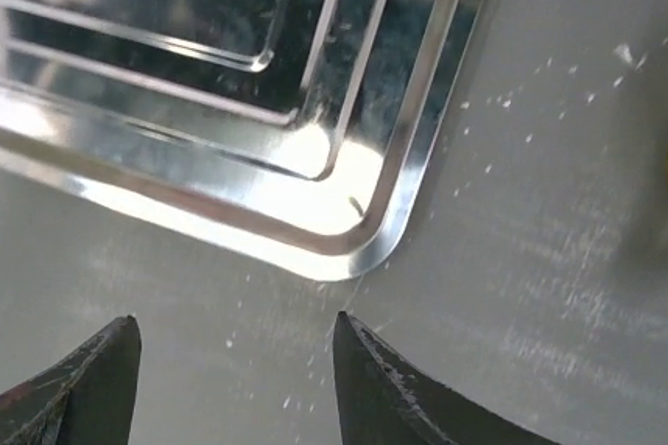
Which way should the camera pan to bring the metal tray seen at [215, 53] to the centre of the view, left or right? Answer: left
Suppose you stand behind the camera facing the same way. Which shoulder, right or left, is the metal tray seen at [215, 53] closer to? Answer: left
